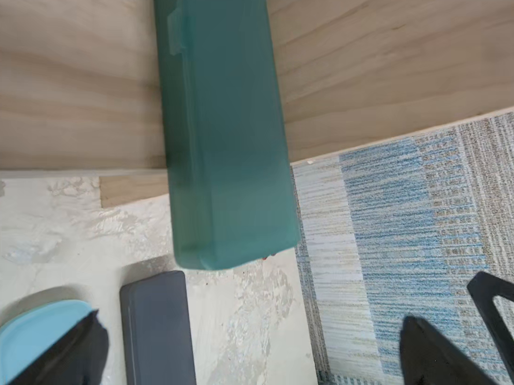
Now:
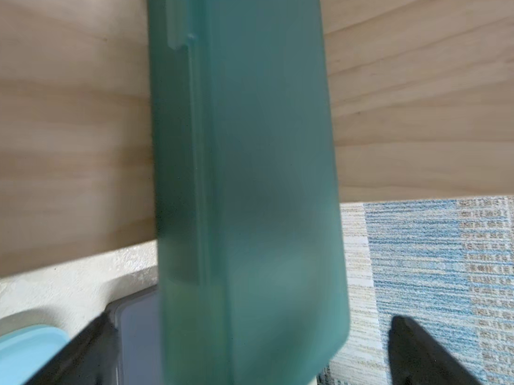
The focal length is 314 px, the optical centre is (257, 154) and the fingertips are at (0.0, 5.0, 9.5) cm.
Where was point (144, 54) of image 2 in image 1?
[155, 59]
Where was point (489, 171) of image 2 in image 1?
[381, 124]
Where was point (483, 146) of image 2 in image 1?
[373, 109]
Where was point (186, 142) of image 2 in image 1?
[181, 107]
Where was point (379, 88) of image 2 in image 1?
[312, 80]
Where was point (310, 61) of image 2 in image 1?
[263, 64]
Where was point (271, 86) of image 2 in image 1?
[234, 78]
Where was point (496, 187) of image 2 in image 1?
[388, 134]
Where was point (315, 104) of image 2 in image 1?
[266, 84]
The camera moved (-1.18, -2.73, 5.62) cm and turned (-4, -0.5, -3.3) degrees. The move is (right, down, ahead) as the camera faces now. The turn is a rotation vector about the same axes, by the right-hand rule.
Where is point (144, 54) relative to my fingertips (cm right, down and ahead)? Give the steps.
Same point in image 1: (155, 59)
Lens distortion: small, but non-square pixels can throw off triangulation
Depth ≈ 8.7 cm
Right of the camera ≈ -3.1 cm
Down from the camera ≈ -2.6 cm
From the fingertips = (right, down, depth) − fingertips = (-3.1, -2.6, 8.7) − (0.0, 5.0, 9.5) = (-3.1, -7.6, -0.8) cm
Between the fingers? no
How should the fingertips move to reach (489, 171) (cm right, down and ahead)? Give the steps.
Same point in image 1: (381, 124)
Lens distortion: small
With the camera's turn undone = (381, 124) rotated by (4, 0.5, 3.3) degrees = (387, 109)
Disparity in x = 387 − 489 = -102 px
Pixels from centre = 387 − 257 = 130 px
Depth = (focal length × move right − pixels from centre × move ahead) ÷ disparity = (314 × (-1.18) − 130 × 5.62) ÷ (-102) = (-370.52 − 730.6) ÷ (-102) = -1101.12 ÷ (-102) = 10.8 cm
Right of the camera = (x − centre x) × depth ÷ focal length = (489 − 257) × 10.8 ÷ 314 = 8.0 cm
Down from the camera = (y − centre y) × depth ÷ focal length = (171 − 154) × 10.8 ÷ 314 = 0.6 cm
From the fingertips = (right, down, depth) − fingertips = (8.0, 0.6, 10.8) − (0.0, 5.0, 9.5) = (8.0, -4.4, 1.3) cm
Between the fingers? no
